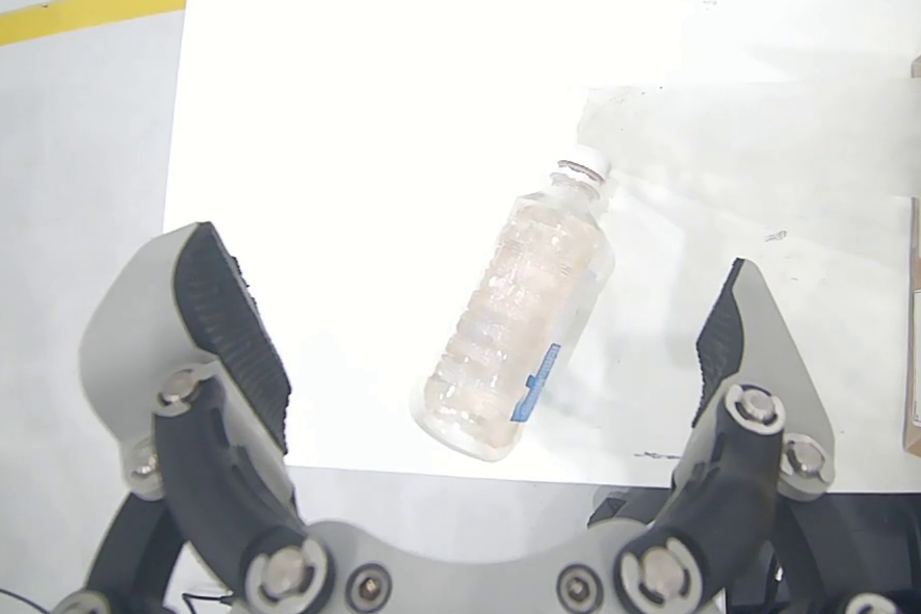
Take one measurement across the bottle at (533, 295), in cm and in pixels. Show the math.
Physical span ≈ 18.8 cm
Edge pixels: (457, 449), (603, 155)
Span in pixels = √((603 − 457)² + (449 − 155)²) = 328 px
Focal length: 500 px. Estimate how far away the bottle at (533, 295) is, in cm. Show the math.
Depth = focal length × physical span / span in pixels = 500 × 18.8 / 328 = 28.7 cm
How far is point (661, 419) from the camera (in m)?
0.297
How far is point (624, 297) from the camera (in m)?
0.310
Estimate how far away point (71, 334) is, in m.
1.101
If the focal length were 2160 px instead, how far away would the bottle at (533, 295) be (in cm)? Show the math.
Depth = focal length × physical span / span in pixels = 2160 × 18.8 / 328 = 123.8 cm
